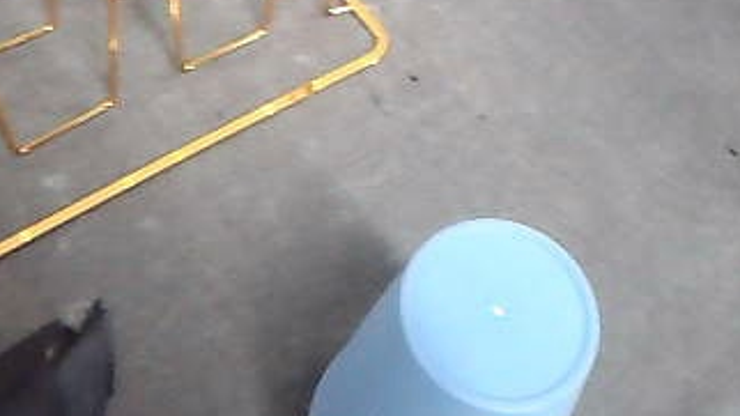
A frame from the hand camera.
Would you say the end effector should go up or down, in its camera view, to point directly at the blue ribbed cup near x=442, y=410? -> Down
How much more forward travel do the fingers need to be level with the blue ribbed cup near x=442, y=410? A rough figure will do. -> 13cm
